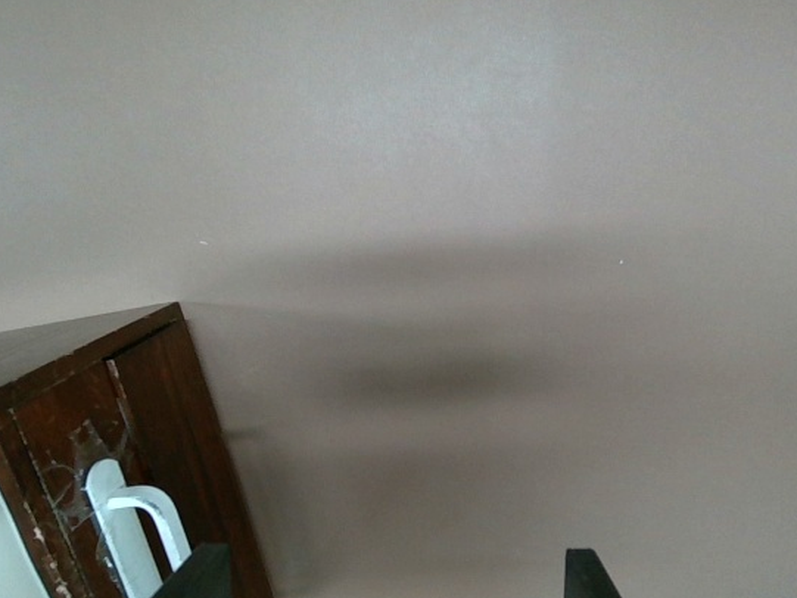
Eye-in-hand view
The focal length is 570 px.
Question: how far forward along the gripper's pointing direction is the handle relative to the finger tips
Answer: Estimated 16.4 centimeters.

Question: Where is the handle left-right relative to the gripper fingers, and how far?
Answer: Roughly 17.7 centimeters left.

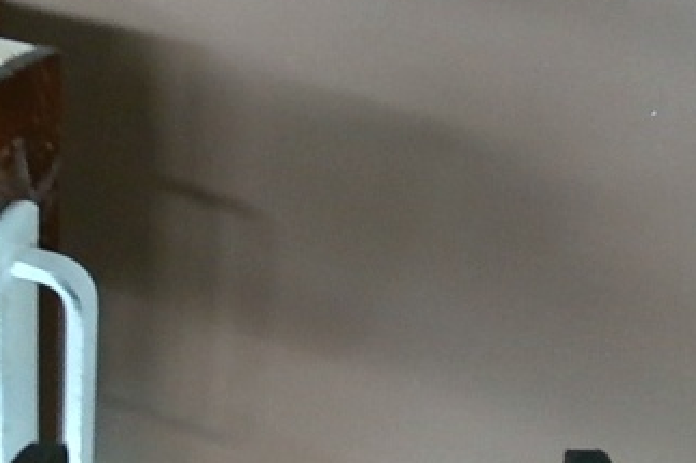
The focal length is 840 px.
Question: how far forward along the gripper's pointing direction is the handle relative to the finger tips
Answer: Estimated 16.3 centimeters.

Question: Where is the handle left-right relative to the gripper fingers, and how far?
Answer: Roughly 12.4 centimeters left.

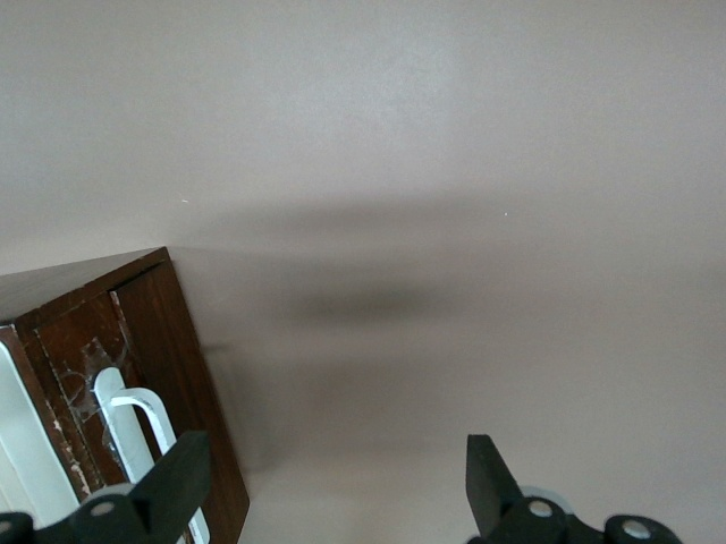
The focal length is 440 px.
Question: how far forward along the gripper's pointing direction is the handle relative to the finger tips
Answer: Estimated 16.6 centimeters.

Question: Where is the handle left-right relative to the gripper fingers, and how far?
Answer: Roughly 17.9 centimeters left.

